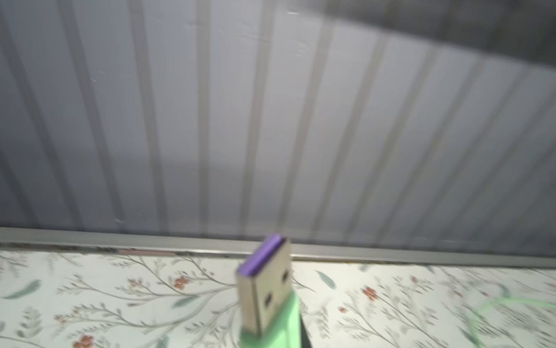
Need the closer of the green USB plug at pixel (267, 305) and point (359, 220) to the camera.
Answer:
The green USB plug at pixel (267, 305) is in front.
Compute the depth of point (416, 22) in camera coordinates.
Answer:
Close to 21.7 centimeters.
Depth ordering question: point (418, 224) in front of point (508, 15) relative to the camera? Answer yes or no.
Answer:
No
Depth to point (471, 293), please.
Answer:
It's about 33.5 centimeters away.
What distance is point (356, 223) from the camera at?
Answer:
I'd estimate 36.4 centimeters.
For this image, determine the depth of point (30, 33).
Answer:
I'd say 19.4 centimeters.
